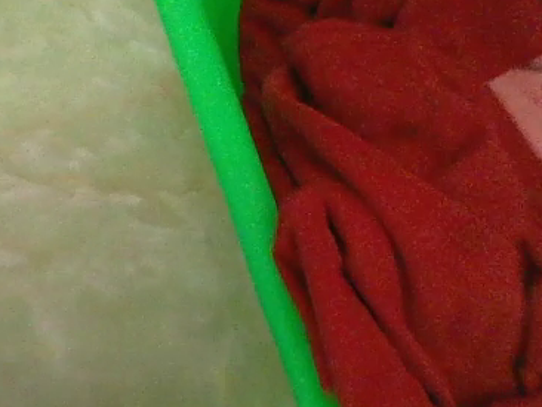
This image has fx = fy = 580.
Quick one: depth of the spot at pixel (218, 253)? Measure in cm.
29.5 cm
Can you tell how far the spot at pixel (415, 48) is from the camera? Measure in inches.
9.8 in
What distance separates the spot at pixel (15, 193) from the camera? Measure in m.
0.289 m
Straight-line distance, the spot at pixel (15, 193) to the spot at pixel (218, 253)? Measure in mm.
110 mm
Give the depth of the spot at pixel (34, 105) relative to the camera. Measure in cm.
30.0 cm
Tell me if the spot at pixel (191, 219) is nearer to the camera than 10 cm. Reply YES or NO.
NO
